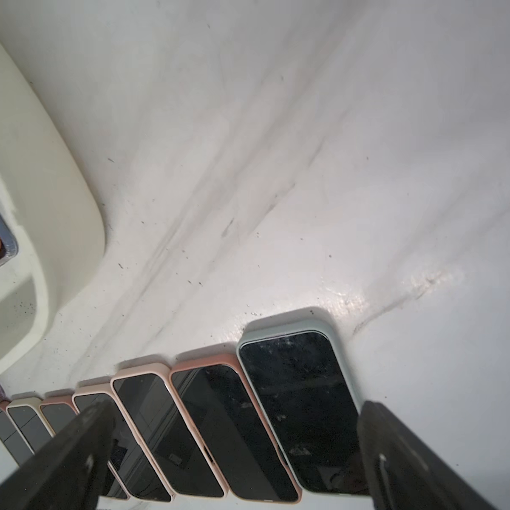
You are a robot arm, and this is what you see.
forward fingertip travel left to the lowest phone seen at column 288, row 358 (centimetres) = 9
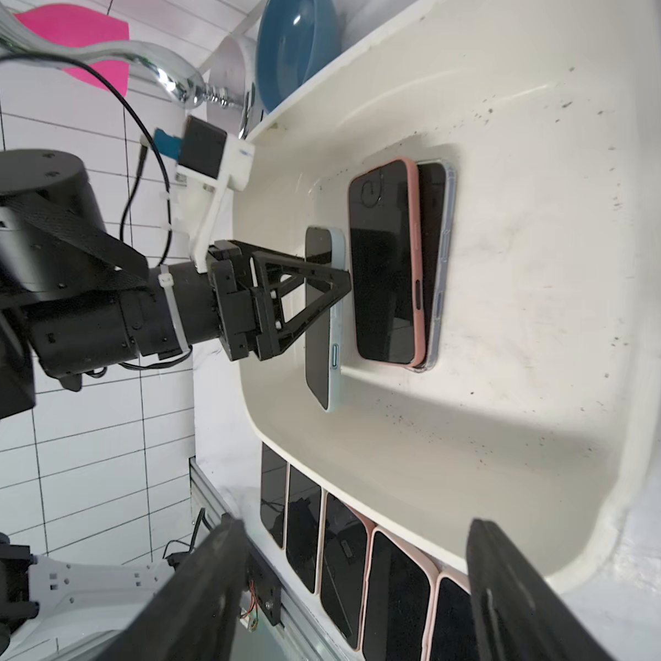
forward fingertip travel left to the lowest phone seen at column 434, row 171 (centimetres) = 23
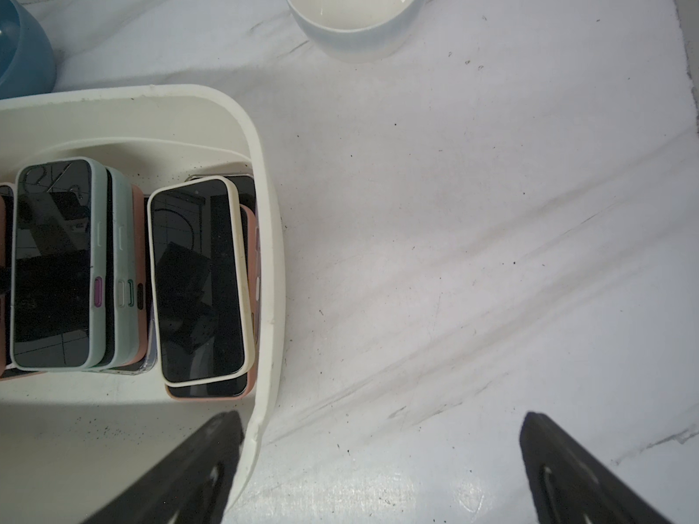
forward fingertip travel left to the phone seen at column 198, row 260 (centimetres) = 15
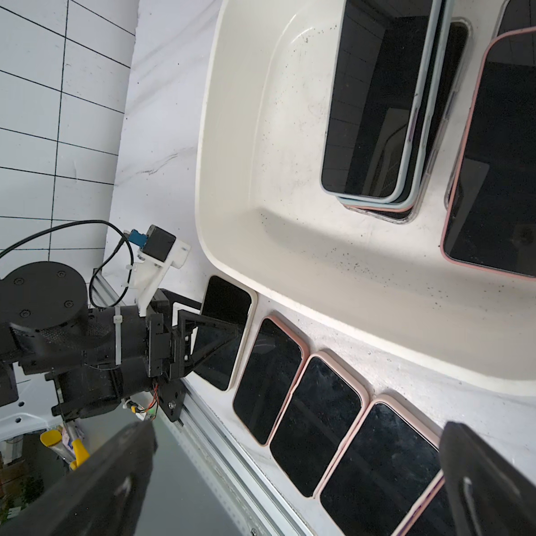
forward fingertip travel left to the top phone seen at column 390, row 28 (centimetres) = 21
